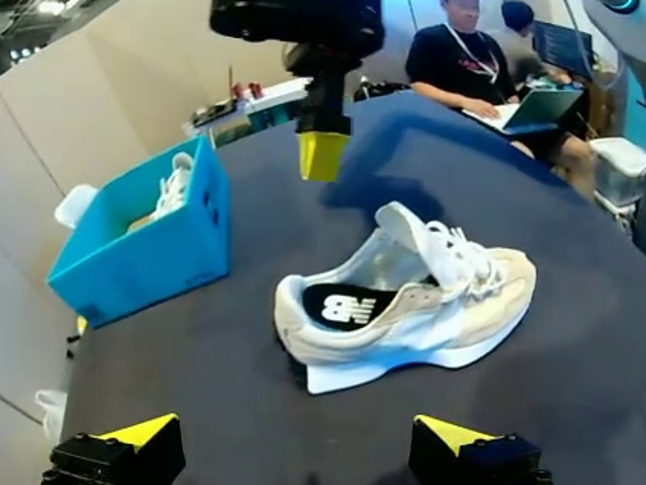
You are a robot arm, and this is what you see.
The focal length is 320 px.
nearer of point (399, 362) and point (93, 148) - point (399, 362)
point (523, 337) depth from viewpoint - 29.7 cm
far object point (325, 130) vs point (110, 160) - point (110, 160)
